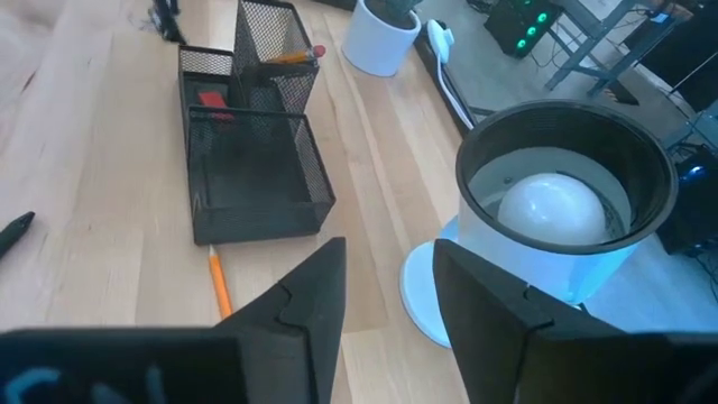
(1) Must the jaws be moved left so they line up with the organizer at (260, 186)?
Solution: Yes
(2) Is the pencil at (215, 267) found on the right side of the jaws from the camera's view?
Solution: No
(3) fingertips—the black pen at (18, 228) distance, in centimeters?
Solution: Approximately 26.7 cm
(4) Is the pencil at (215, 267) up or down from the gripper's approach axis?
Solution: Down
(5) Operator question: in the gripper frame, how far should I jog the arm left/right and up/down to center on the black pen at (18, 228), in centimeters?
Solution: Left by 23.4 cm and down by 4.4 cm
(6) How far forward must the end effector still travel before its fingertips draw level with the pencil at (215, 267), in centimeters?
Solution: Approximately 14.5 cm
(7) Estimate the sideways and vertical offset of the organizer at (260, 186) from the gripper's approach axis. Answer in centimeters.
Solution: Left by 10.0 cm and down by 4.9 cm
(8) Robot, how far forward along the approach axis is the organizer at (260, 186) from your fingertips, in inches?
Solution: Approximately 8.8 in
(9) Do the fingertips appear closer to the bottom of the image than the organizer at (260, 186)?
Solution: Yes
